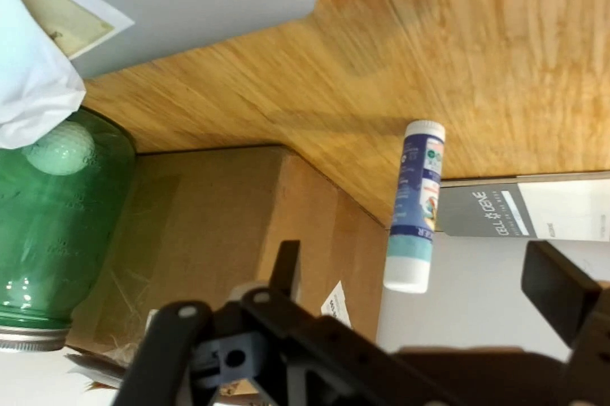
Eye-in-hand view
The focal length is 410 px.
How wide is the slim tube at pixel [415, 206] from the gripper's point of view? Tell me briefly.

2.2 cm or so.

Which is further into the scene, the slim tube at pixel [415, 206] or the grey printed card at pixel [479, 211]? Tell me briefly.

That's the grey printed card.

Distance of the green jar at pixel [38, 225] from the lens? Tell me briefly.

That's 27.1 cm.

